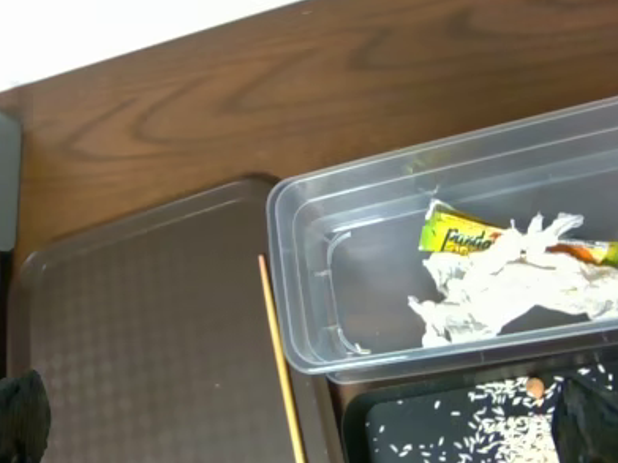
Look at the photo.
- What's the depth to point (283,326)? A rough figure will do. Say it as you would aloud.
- three hundred twenty-eight millimetres
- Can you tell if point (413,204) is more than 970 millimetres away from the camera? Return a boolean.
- false
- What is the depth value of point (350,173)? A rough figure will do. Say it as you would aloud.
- three hundred seventy-two millimetres
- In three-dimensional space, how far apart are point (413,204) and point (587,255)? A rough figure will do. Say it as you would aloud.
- one hundred thirty-one millimetres
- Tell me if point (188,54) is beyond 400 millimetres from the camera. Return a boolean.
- true
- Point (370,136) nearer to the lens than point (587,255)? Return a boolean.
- false
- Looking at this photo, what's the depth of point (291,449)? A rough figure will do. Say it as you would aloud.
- three hundred ninety-five millimetres
